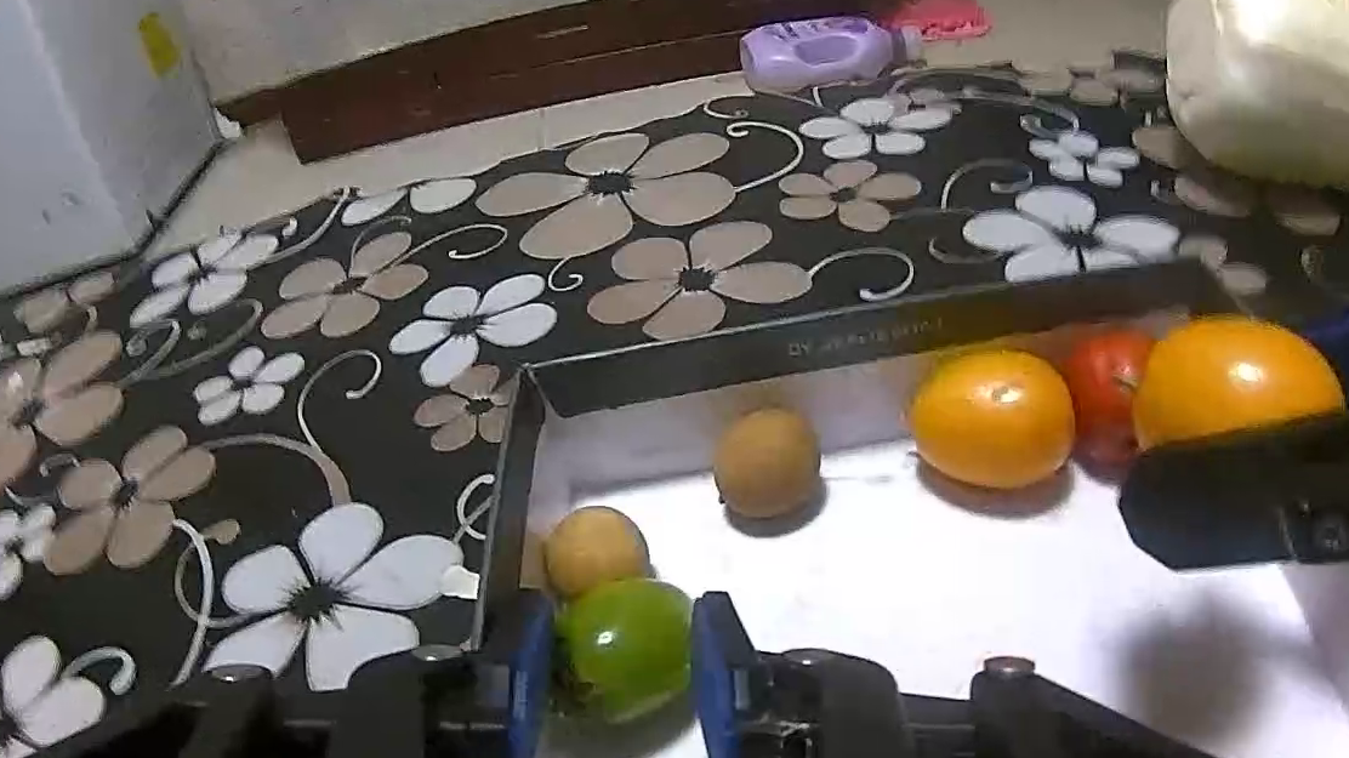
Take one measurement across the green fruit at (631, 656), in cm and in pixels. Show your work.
Real span ~ 2.5 cm
Edge pixels: (616, 581), (644, 713)
Span in pixels = sqrt((644 - 616)**2 + (713 - 581)**2) = 135 px
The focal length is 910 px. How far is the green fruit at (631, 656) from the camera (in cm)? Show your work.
Depth = focal length * real span / span in pixels = 910 * 2.5 / 135 = 16.9 cm
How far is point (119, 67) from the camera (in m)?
1.518
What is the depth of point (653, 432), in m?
0.222
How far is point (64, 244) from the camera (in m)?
1.507
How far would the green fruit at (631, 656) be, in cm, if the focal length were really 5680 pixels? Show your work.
Depth = focal length * real span / span in pixels = 5680 * 2.5 / 135 = 105.2 cm
